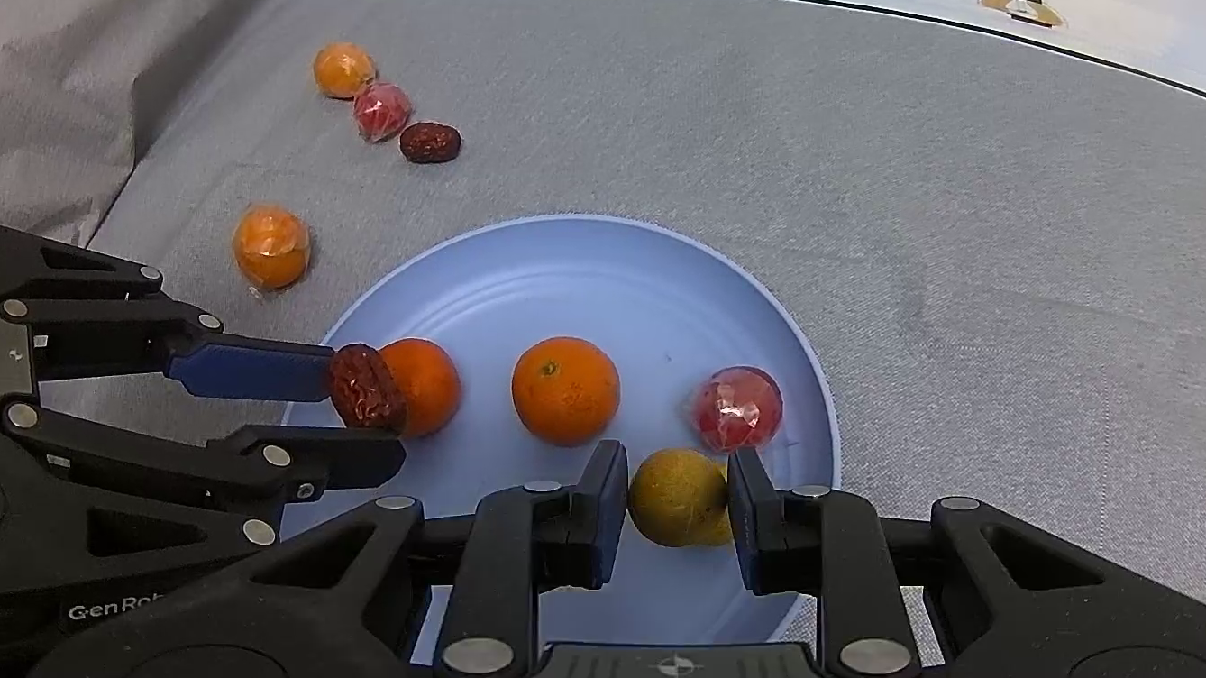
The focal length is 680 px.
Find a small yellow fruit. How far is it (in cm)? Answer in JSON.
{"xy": [676, 489], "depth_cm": 13.8}
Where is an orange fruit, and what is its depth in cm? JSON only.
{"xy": [566, 380], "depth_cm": 22.1}
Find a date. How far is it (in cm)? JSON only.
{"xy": [366, 396], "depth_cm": 18.0}
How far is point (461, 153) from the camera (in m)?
0.336
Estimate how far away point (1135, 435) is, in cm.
22.6
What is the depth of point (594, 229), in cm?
26.9
